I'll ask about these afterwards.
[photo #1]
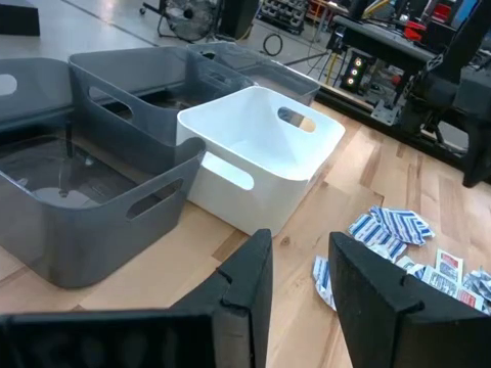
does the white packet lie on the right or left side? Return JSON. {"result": "right"}
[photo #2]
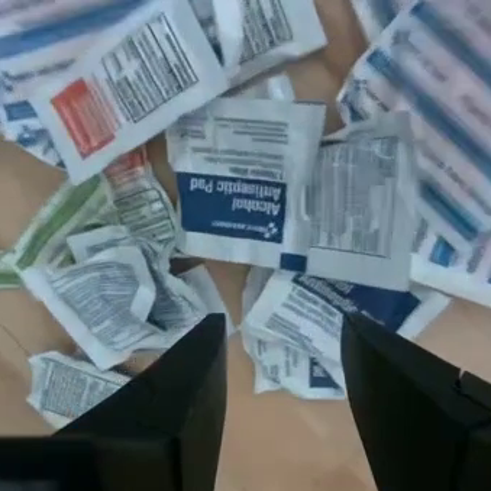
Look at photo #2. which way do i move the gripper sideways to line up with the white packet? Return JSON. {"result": "left"}
